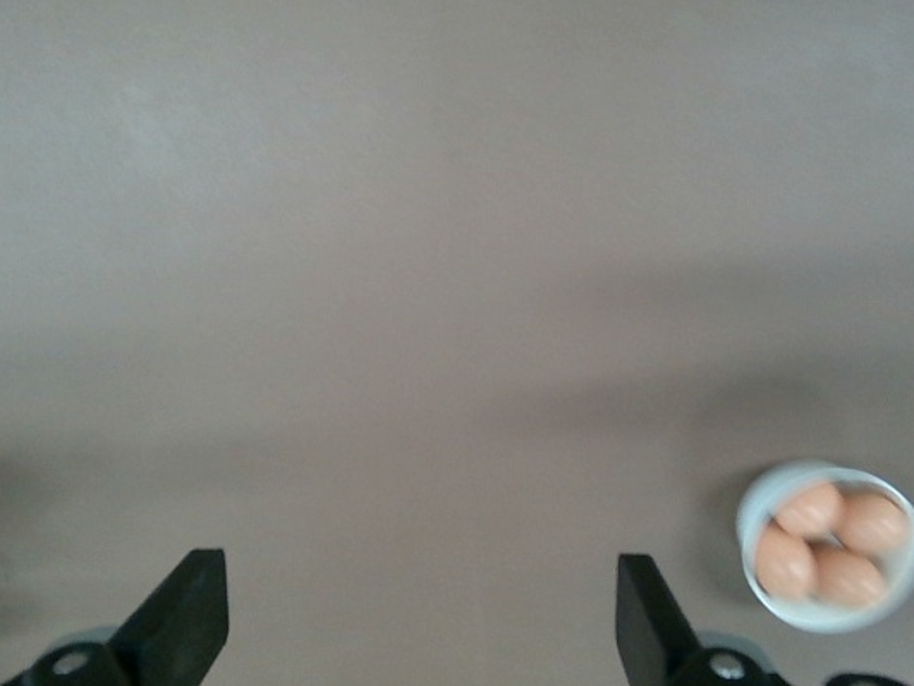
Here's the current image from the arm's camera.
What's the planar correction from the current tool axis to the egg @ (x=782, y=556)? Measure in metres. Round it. 0.22 right, 0.13 down
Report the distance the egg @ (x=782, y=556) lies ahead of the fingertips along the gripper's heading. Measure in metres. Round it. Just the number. 0.27
